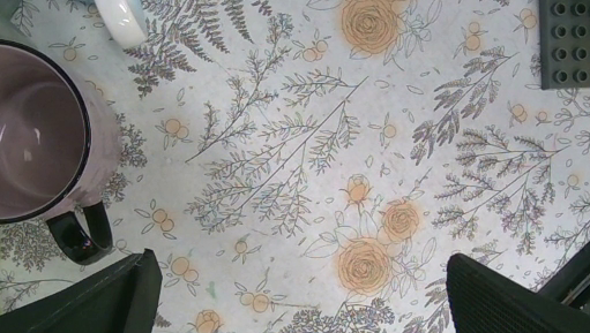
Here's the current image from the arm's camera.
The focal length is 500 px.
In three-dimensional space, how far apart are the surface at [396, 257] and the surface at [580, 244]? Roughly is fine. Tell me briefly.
The straight-line distance between the surface at [396, 257] and the surface at [580, 244] is 15 cm.
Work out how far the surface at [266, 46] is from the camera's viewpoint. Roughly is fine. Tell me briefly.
The surface at [266, 46] sits 34 cm from the camera.
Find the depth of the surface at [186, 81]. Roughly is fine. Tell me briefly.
From the lens, the surface at [186, 81] is about 34 cm away.
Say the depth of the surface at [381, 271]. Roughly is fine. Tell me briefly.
The z-distance from the camera to the surface at [381, 271] is 35 cm.
